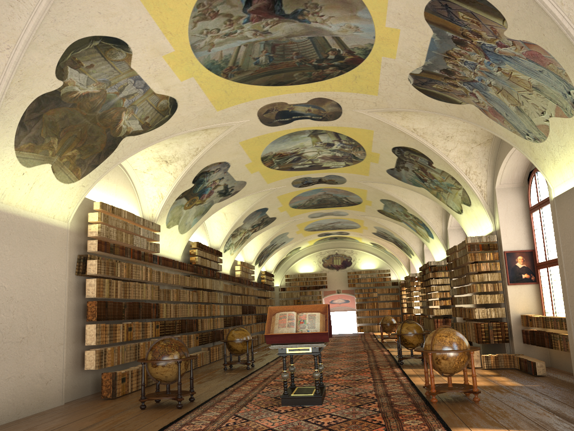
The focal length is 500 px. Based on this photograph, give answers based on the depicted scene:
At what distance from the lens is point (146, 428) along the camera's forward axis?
27.8 feet

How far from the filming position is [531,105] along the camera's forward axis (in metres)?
9.57

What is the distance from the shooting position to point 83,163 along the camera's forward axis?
11557 millimetres

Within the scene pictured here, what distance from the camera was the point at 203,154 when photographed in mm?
15467

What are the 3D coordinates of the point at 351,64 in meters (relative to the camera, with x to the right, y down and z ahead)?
(1.47, -3.68, 11.40)

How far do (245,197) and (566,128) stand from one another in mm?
14922

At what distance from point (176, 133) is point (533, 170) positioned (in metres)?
10.0

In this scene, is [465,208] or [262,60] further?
[465,208]

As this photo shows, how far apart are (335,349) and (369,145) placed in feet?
35.5

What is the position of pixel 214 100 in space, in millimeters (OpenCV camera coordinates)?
(-1832, -3183, 12641)

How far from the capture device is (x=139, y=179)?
15.9 meters

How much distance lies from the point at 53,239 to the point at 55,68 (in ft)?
13.4

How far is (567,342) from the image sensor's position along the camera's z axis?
36.9ft

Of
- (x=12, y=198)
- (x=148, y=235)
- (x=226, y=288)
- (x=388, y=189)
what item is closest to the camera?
(x=12, y=198)

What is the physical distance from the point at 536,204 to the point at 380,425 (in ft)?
30.2

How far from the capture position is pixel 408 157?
16537mm

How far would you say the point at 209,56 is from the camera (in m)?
10.7

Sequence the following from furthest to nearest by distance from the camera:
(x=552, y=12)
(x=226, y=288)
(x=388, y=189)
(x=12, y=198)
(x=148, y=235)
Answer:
(x=226, y=288) > (x=388, y=189) > (x=148, y=235) > (x=12, y=198) > (x=552, y=12)

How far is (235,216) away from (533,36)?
1691 centimetres

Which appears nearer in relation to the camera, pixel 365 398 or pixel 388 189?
pixel 365 398

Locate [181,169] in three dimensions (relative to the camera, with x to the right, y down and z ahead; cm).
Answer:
(-334, -176, 1572)

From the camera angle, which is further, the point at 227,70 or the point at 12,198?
the point at 227,70

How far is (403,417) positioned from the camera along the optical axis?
828 centimetres
